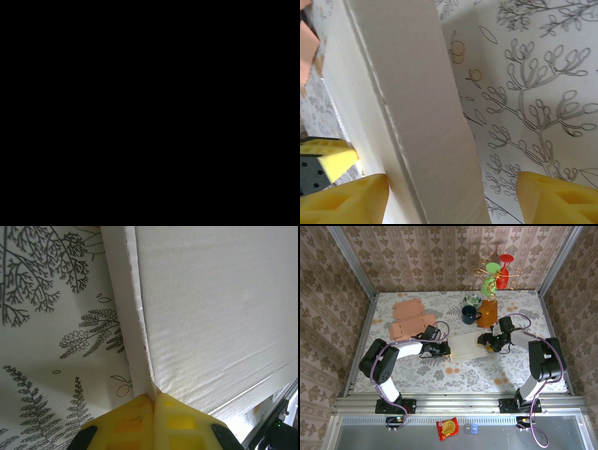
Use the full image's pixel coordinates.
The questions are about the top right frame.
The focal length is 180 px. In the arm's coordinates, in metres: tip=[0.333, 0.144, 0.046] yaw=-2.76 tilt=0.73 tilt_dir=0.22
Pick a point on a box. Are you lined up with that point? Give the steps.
Box: at (426, 107)
Where the gripper would land if it went straight down: (452, 181)
Error right in the picture ~ 0.000 m
Error up in the picture ~ 0.043 m
Picture right, in the arm's axes = (cos(yaw), sin(yaw)) = (cos(-2.76), sin(-2.76)) = (-0.928, -0.372)
Picture up, in the arm's axes = (-sin(yaw), cos(yaw)) = (0.372, -0.928)
Move = error right * picture right + error up * picture up = 0.000 * (-0.928, -0.372) + 0.043 * (0.372, -0.928) = (0.016, -0.040) m
Goal = tip + move = (0.333, 0.144) + (0.016, -0.040) = (0.349, 0.104) m
Length of the move = sqrt(0.016**2 + (-0.040)**2) = 0.043 m
Lined up (within 0.02 m)? 0.043 >= 0.02, so no
